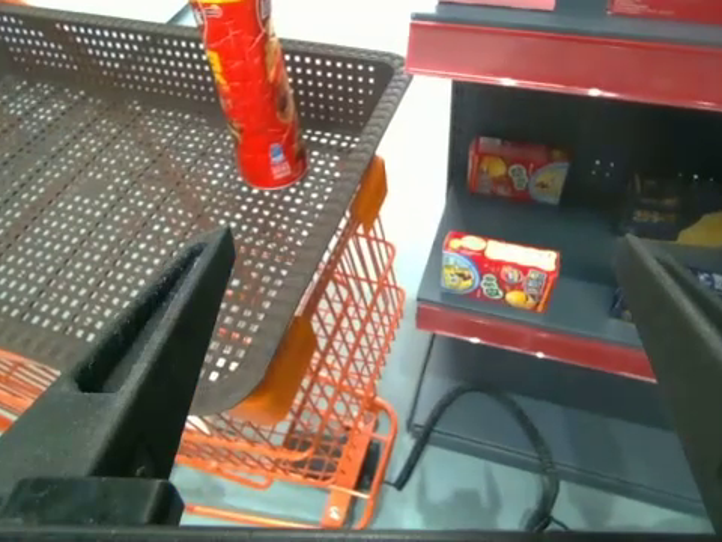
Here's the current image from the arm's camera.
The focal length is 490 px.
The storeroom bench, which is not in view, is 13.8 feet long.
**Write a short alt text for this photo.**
A robot gripper's view of a shopping cart beside a store shelf holding a few packaged goods.

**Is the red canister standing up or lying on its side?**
Standing upright

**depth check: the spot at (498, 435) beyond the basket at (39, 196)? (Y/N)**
Y

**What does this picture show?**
Between two black gripper fingers, it shows an orange cart with a dark perforated basket next to a dark shelf unit with red edges and a few packages on it.

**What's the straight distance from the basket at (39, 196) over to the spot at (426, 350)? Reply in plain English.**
That's roughly 74.6 centimeters.

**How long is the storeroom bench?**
13.8 feet

